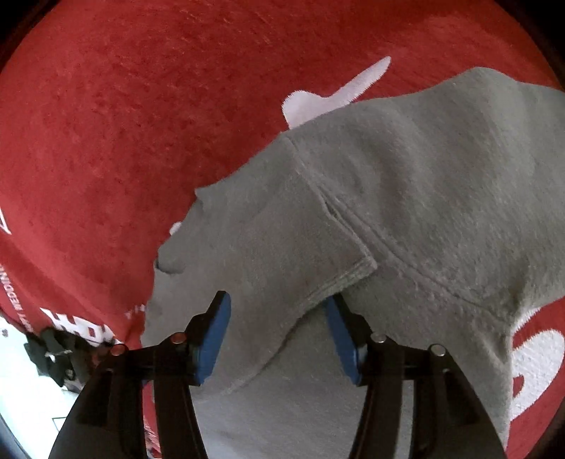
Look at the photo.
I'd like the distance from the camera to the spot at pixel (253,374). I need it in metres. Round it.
0.13 metres
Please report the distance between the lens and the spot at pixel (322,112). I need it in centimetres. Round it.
14 centimetres
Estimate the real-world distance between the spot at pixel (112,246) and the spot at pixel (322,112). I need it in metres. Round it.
0.25 metres
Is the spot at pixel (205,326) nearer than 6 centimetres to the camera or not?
No
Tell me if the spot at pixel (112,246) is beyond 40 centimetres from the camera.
No
